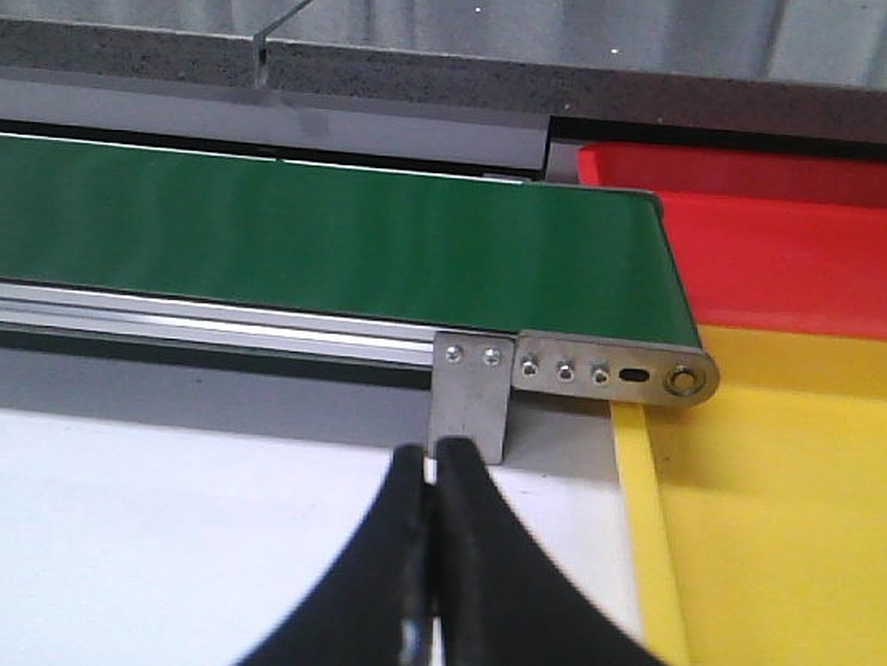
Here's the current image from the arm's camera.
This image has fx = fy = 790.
Query: Robot self-check: advance 40 cm in gripper direction; still short of the yellow tray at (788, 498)?
Result: no
Query: What side-to-side motion aligns the claw with the yellow tray?
Result: right: 15.0 cm
